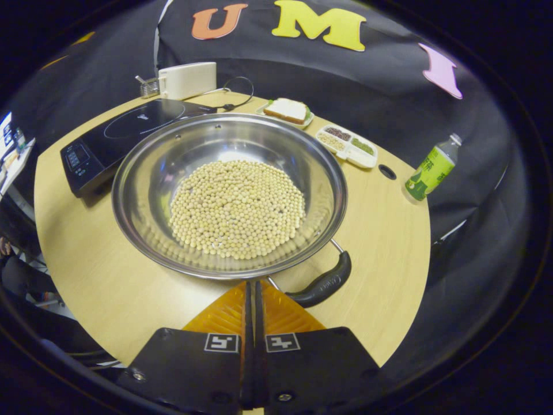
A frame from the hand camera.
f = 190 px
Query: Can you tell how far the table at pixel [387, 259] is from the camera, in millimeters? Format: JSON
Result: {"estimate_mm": 239}
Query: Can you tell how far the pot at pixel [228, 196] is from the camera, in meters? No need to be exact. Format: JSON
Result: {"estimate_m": 0.24}
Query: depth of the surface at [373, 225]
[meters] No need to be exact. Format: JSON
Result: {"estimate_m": 0.28}
